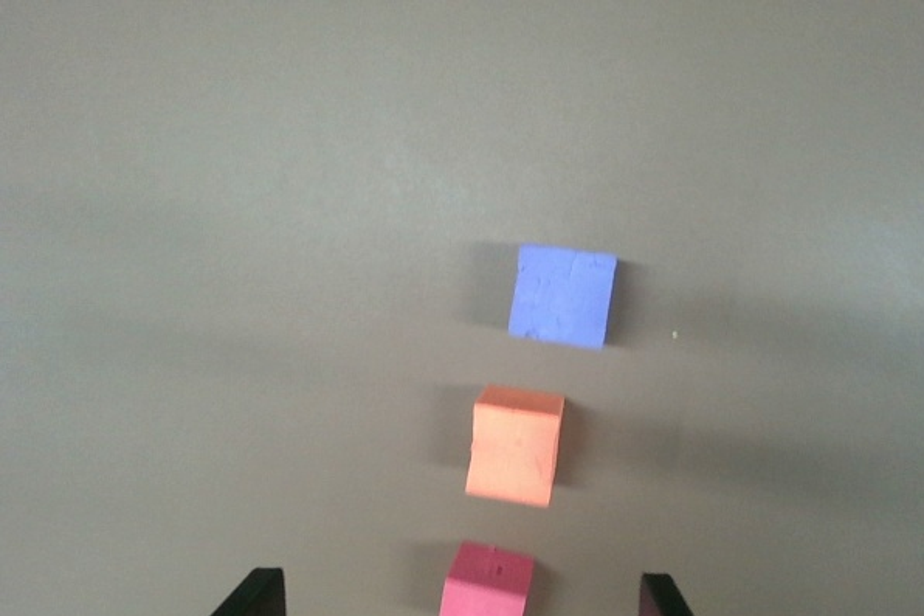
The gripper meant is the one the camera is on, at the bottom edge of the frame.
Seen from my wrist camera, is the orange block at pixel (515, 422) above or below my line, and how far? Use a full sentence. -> According to the wrist camera, the orange block at pixel (515, 422) sits relative to the claw's center line at 1.3 cm up.
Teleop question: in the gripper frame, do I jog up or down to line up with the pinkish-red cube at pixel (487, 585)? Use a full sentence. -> For pointing at the pinkish-red cube at pixel (487, 585), the required vertical shift in the gripper frame is down.
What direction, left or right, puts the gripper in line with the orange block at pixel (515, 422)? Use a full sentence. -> To line up with the orange block at pixel (515, 422), the gripper must shift right.
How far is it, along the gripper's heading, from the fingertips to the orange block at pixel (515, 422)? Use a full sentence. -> The axial distance from the jaws to the orange block at pixel (515, 422) is 23.5 cm.
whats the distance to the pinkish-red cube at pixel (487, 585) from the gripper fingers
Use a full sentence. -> From the end effector fingertips to the pinkish-red cube at pixel (487, 585) it is 28.6 cm.
